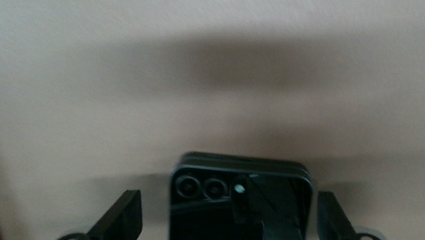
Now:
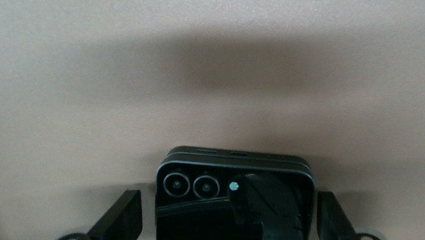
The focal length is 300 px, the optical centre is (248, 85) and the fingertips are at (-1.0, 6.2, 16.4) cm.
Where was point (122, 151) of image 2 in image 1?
[130, 146]
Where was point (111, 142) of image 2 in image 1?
[121, 137]
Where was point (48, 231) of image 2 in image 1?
[59, 221]
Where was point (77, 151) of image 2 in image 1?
[88, 146]
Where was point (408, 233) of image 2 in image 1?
[401, 222]
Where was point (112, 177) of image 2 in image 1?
[119, 170]
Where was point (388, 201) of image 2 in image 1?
[381, 193]
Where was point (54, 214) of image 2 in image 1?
[65, 206]
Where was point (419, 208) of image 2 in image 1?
[412, 200]
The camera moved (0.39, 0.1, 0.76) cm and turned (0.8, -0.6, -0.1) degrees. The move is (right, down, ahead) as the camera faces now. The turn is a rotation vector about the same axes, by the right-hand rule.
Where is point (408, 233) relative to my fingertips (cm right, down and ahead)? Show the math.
Match in image 1: (401, 222)
Lens distortion: small
Without the rotation = (401, 222) rotated by (-0.8, 0.6, 0.1) degrees = (406, 228)
Disparity in y = 228 − 233 = -5 px, too small to triangulate
Depth ≈ 15.2 cm
Right of the camera = (x − centre x) × depth ÷ focal length = (408 − 248) × 15.2 ÷ 300 = 8.1 cm
Down from the camera = (y − centre y) × depth ÷ focal length = (233 − 85) × 15.2 ÷ 300 = 7.5 cm
From the fingertips = (right, down, depth) − fingertips = (8.1, 7.5, 15.2) − (-1.0, 6.2, 16.4) = (9.1, 1.3, -1.2) cm
Between the fingers? no
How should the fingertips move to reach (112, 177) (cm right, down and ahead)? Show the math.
Match in image 1: (119, 170)
Lens distortion: small, but there's too little parallax to triangulate reliably
Depth ≈ 15.0 cm
Right of the camera = (x − centre x) × depth ÷ focal length = (112 − 248) × 15.0 ÷ 300 = -6.8 cm
Down from the camera = (y − centre y) × depth ÷ focal length = (177 − 85) × 15.0 ÷ 300 = 4.6 cm
From the fingertips = (right, down, depth) − fingertips = (-6.8, 4.6, 15.0) − (-1.0, 6.2, 16.4) = (-5.8, -1.6, -1.4) cm
Between the fingers? no
